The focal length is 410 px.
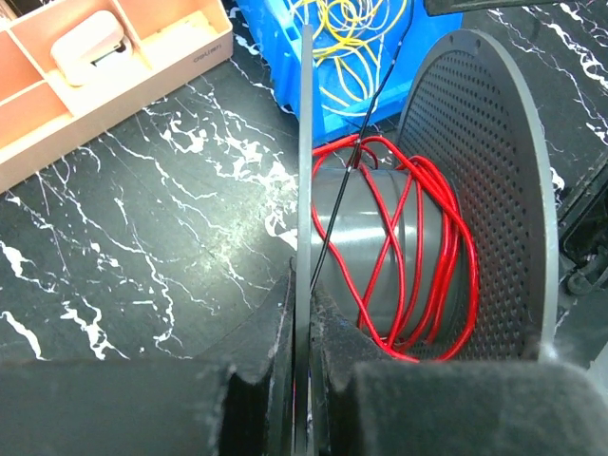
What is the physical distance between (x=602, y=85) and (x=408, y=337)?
0.493 metres

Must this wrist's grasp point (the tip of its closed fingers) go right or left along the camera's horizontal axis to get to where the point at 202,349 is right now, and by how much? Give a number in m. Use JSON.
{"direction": "left", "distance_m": 0.091}

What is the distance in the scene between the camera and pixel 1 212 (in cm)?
36.7

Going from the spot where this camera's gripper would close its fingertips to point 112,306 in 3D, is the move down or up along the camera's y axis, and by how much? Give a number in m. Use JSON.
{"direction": "down", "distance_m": 0.051}

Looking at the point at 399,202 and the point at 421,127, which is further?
the point at 421,127

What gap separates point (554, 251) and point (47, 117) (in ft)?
1.333

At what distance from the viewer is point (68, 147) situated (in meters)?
0.378

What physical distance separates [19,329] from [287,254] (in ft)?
0.797

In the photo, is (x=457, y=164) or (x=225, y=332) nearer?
(x=457, y=164)

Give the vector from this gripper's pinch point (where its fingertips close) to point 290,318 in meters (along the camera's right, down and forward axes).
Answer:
(-0.002, 0.003, -0.049)

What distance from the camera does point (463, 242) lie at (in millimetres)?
156

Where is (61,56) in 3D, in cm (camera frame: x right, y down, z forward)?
(-20.3, -14.3, 34.3)

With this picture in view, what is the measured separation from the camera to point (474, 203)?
0.147 meters

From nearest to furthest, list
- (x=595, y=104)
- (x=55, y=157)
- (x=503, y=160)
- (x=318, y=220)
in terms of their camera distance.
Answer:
(x=503, y=160)
(x=318, y=220)
(x=55, y=157)
(x=595, y=104)

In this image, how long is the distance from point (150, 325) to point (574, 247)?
442 millimetres

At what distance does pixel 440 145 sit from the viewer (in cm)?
18.3

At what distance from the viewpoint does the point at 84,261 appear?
0.370 m

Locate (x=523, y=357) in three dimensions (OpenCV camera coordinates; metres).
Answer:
(0.061, 0.036, 0.111)

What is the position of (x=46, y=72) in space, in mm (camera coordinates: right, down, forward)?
(-224, -135, 357)

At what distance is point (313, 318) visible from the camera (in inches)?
3.92

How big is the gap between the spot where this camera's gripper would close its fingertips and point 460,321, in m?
0.061

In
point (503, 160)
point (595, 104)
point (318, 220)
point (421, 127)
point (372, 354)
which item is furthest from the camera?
point (595, 104)

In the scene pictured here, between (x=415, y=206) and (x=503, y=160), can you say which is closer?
(x=503, y=160)

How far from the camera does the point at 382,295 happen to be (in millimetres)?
167

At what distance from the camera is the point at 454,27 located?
1.148 ft

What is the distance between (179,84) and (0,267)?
0.761ft

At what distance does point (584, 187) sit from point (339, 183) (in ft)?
1.367
